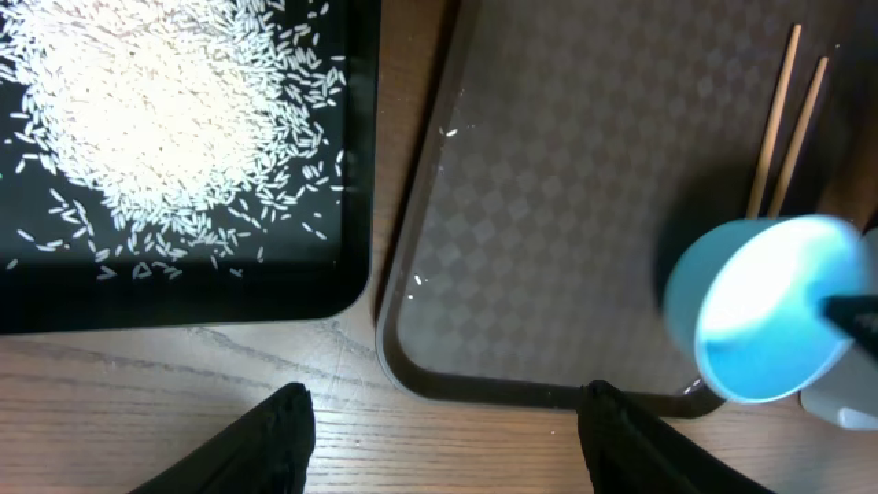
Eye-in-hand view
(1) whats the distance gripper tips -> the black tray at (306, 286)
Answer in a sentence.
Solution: It's 15.7 centimeters.
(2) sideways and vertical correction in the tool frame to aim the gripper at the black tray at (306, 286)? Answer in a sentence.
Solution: Go 7.1 centimeters left and 4.9 centimeters down.
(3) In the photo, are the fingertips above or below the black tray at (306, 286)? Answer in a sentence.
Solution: The fingertips appear below the black tray at (306, 286) in the photo.
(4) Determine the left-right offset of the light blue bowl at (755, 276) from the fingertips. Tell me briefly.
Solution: About 21.8 centimeters right.
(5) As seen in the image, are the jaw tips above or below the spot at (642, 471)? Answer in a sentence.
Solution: The jaw tips appear above the spot at (642, 471) in the image.
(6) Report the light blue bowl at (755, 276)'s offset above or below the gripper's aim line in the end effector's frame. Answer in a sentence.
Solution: The gripper should go 8.1 centimeters down.
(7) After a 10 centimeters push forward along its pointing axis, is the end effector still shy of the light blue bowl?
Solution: Yep.
